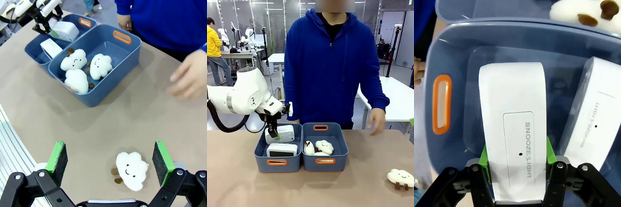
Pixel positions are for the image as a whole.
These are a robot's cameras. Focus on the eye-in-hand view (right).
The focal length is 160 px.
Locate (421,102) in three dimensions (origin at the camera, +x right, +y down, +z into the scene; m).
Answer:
(-0.943, -0.009, 1.339)

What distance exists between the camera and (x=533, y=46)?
197 millimetres

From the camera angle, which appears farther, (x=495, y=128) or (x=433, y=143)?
(x=433, y=143)

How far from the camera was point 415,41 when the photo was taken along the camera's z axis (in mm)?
323

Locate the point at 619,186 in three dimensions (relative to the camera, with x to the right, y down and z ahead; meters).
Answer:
(0.145, 0.117, 0.166)

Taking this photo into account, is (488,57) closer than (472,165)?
No

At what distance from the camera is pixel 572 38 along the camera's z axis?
138 millimetres

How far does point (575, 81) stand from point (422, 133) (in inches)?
63.87

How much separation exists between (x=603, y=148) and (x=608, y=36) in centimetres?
11.1

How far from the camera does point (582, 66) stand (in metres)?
0.206

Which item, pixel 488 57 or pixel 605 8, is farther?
pixel 488 57

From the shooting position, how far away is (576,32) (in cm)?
12.1

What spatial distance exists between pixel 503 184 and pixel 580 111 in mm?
96

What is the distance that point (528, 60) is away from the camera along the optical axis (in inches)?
8.63

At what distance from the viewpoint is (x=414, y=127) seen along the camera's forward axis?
1402 millimetres

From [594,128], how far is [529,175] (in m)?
0.077

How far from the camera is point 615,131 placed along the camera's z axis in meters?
0.137
